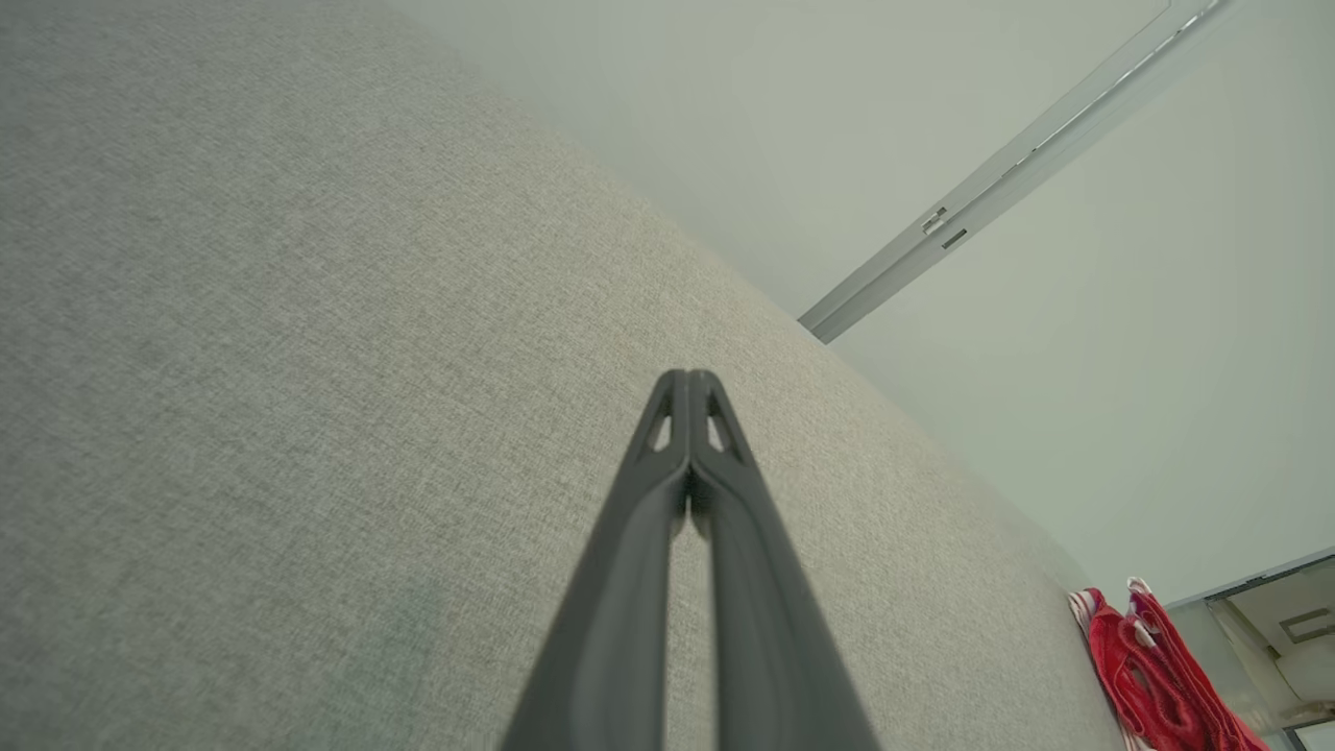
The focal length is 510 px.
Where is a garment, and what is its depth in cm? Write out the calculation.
Position in the image: (1158, 678)
Opposite edges: (1114, 713), (1191, 656)
Span in pixels = √((1191 − 1114)² + (713 − 656)²) = 96 px
Actual span ≈ 7.7 cm
Distance = focal length × actual span / span in pixels = 510 × 7.7 / 96 = 40.9 cm
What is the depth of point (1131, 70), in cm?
55.2
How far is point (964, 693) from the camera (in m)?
0.28
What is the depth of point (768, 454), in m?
0.29
